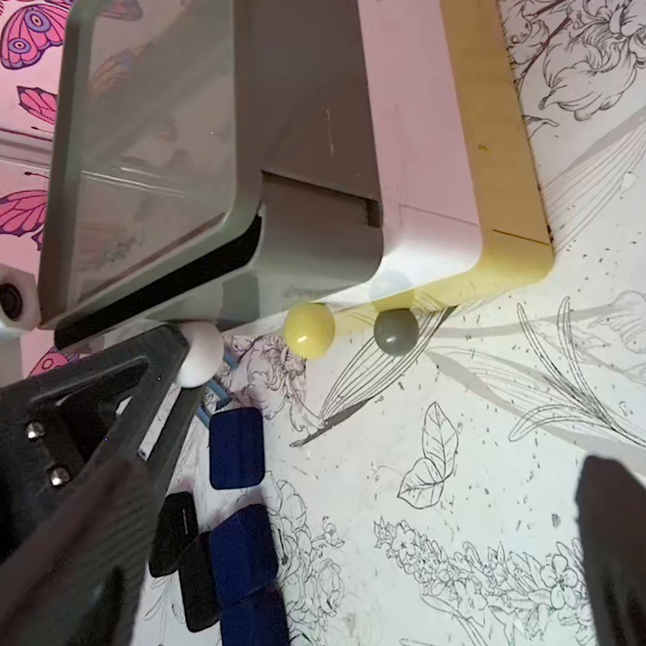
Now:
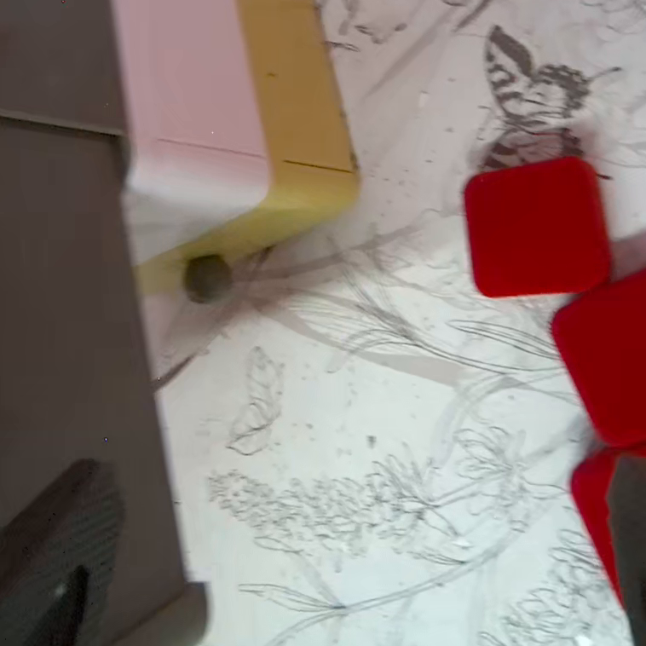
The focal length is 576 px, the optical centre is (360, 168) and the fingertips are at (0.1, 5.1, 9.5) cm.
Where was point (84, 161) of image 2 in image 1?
[350, 221]
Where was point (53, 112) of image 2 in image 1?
[331, 177]
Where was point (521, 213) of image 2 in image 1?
out of view
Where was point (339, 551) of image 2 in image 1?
[513, 628]
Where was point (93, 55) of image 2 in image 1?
[356, 128]
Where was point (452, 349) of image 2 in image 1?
out of view
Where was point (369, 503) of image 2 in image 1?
[550, 584]
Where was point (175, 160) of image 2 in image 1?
[412, 224]
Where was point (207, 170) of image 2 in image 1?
[435, 234]
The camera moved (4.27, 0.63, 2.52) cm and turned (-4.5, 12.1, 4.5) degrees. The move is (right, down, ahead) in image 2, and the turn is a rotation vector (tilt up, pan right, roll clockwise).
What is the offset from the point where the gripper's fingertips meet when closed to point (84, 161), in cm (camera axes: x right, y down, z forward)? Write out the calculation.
Same point in image 1: (350, 221)
Lens distortion: small
Without the rotation = (350, 221) rotated by (4.5, -12.1, -4.5) degrees = (229, 182)
Shift in x = 229 − 84 = 145 px
Pixels from centre = 229 − 360 = -131 px
Depth = (focal length × move right − pixels from centre × move ahead) / shift = (576 × 4.27 − (-131) × 2.52) / 145 = (2459.52 − (-330.12)) / 145 = 2789.64 / 145 = 19.2 cm
Right of the camera = (x − centre x) × depth / focal length = (84 − 360) × 19.2 / 576 = -9.2 cm
Down from the camera = (y − centre y) × depth / focal length = (161 − 168) × 19.2 / 576 = -0.2 cm
Offset = (right, down, depth) − fingertips = (-9.2, -0.2, 19.2) − (0.1, 5.1, 9.5) = (-9.3, -5.3, 9.7) cm
Between the fingers? no
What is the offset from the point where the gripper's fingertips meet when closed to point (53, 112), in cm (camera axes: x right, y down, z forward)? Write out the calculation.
Same point in image 1: (331, 177)
Lens distortion: small
Without the rotation = (331, 177) rotated by (4.5, -12.1, -4.5) degrees = (205, 138)
Shift in x = 205 − 53 = 152 px
Pixels from centre = 205 − 360 = -155 px
Depth = (focal length × move right − pixels from centre × move ahead) / shift = (576 × 4.27 − (-155) × 2.52) / 152 = (2459.52 − (-390.6)) / 152 = 2850.12 / 152 = 18.8 cm
Right of the camera = (x − centre x) × depth / focal length = (53 − 360) × 18.8 / 576 = -10.0 cm
Down from the camera = (y − centre y) × depth / focal length = (112 − 168) × 18.8 / 576 = -1.8 cm
Offset = (right, down, depth) − fingertips = (-10.0, -1.8, 18.8) − (0.1, 5.1, 9.5) = (-10.1, -6.9, 9.3) cm
Between the fingers? no
